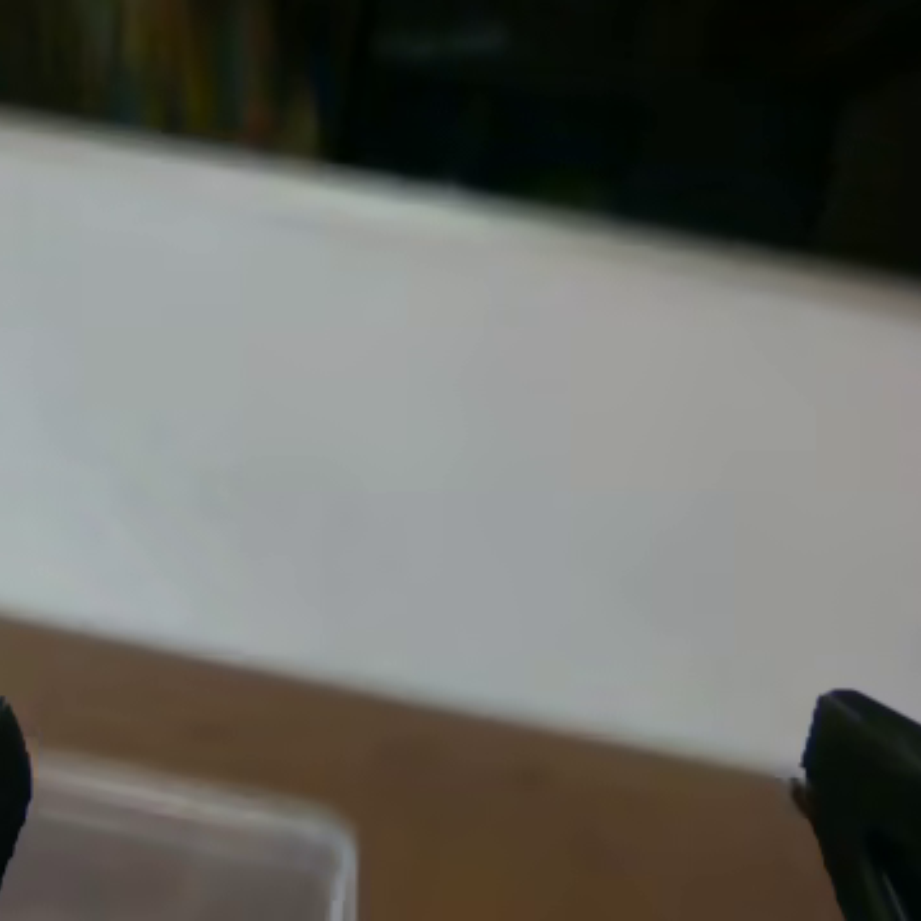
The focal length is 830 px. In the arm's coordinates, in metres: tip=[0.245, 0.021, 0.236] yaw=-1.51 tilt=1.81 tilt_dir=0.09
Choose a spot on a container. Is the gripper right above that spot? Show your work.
Container: pixel (147, 845)
Going straight down, the gripper lands: below the image
Gap right in the image ≈ -0.075 m
Gap up in the image ≈ 0.209 m
Image right, in the arm's axes = (cos(yaw), sin(yaw)) = (cos(-1.51), sin(-1.51)) = (0.061, -0.998)
Image up, in the arm's axes = (-sin(yaw), cos(yaw)) = (0.998, 0.061)
Move = gap right × image right + gap up × image up = -0.075 × (0.061, -0.998) + 0.209 × (0.998, 0.061) = (0.204, 0.088) m
Goal = tip + move = (0.245, 0.021) + (0.204, 0.088) = (0.449, 0.109) m
Distance to move = √(0.204² + 0.088²) = 0.222 m
Lined up (within 0.02 m)? 0.222 ≥ 0.02, so no
